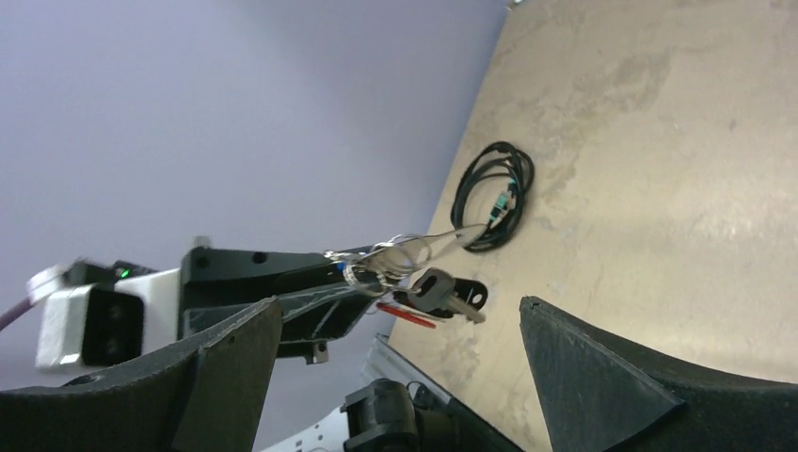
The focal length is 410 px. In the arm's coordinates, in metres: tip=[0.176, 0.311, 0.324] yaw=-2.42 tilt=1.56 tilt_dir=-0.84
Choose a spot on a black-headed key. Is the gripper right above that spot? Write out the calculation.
Black-headed key: pixel (430, 297)
Where the gripper would land: (424, 312)
Offset right in the image ≈ 0.004 m
Offset up in the image ≈ 0.005 m
Image right, in the arm's axes = (cos(yaw), sin(yaw)) = (cos(-2.42), sin(-2.42)) = (-0.751, -0.661)
Image up, in the arm's axes = (-sin(yaw), cos(yaw)) = (0.661, -0.751)
Move = offset right × image right + offset up × image up = 0.004 × (-0.751, -0.661) + 0.005 × (0.661, -0.751) = (0.000, -0.006) m
New position = tip + move = (0.176, 0.311) + (0.000, -0.006) = (0.176, 0.305) m
Length of the move = √(0.000² + (-0.006)²) = 0.006 m
Lined up (within 0.02 m)? 0.006 < 0.02, so yes
